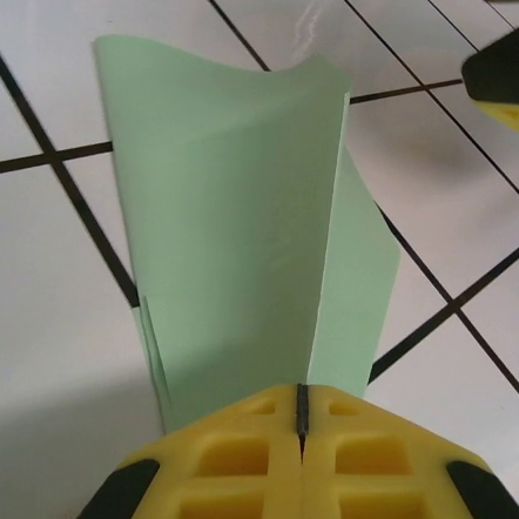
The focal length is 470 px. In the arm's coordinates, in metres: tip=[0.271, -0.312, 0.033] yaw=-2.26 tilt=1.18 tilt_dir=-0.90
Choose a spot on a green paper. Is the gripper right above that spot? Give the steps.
Green paper: pixel (241, 250)
Where the gripper would land: (253, 441)
Gap right in the picture ≈ -0.008 m
Gap up in the picture ≈ 0.054 m
Picture right, in the arm's axes = (cos(yaw), sin(yaw)) = (cos(-2.26), sin(-2.26)) = (-0.636, -0.772)
Picture up, in the arm's axes = (-sin(yaw), cos(yaw)) = (0.772, -0.636)
Move = gap right · picture right + gap up · picture up = -0.008 · (-0.636, -0.772) + 0.054 · (0.772, -0.636) = (0.047, -0.028) m
Goal = tip + move = (0.271, -0.312) + (0.047, -0.028) = (0.318, -0.340) m
Length of the move = √(0.047² + (-0.028)²) = 0.055 m
Lined up (within 0.02 m)? 0.055 ≥ 0.02, so no
